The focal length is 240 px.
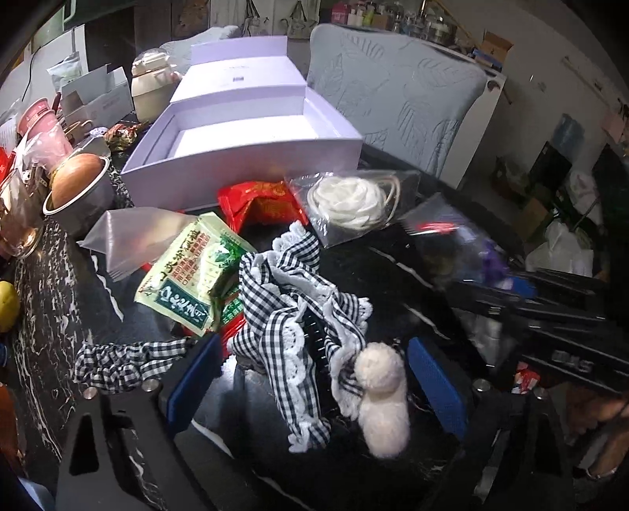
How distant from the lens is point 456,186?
4.522ft

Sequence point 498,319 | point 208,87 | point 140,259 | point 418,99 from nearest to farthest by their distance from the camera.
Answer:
point 498,319 → point 140,259 → point 208,87 → point 418,99

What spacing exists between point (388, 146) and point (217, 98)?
14.92 inches

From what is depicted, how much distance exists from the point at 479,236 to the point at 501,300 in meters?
0.04

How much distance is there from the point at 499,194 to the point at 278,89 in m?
2.30

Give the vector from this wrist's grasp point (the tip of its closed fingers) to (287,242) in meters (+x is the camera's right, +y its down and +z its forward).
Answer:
(-0.015, -0.048, 0.005)

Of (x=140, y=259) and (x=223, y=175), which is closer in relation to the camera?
(x=140, y=259)

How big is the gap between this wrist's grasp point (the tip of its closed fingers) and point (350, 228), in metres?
0.09

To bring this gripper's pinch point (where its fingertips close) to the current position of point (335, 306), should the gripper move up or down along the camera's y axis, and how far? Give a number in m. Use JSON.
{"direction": "up", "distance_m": 0.018}

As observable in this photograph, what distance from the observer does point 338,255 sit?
0.19 meters

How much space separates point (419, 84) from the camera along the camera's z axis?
1.288 ft

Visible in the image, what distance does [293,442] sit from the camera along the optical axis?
0.09m

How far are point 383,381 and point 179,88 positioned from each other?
475mm

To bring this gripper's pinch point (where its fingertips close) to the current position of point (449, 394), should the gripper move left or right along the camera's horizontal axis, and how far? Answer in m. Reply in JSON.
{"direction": "right", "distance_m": 0.048}

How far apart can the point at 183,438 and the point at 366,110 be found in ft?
2.07

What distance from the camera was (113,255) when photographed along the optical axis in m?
0.10

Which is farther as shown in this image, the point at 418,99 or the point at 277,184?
the point at 418,99

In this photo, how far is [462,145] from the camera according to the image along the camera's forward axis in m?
1.15

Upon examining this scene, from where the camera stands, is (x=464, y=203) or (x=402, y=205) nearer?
(x=402, y=205)

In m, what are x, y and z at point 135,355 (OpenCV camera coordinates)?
(-0.102, 0.051, 0.103)

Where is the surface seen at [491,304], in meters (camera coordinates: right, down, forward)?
(0.097, 0.021, 0.104)

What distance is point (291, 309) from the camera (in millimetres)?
103

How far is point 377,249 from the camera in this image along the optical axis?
195 mm

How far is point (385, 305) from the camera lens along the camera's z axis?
6.52 inches

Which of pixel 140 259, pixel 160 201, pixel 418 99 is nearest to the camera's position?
pixel 140 259

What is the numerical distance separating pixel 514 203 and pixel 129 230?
8.609ft

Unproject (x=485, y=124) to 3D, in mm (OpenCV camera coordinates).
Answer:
(1005, -831, 959)
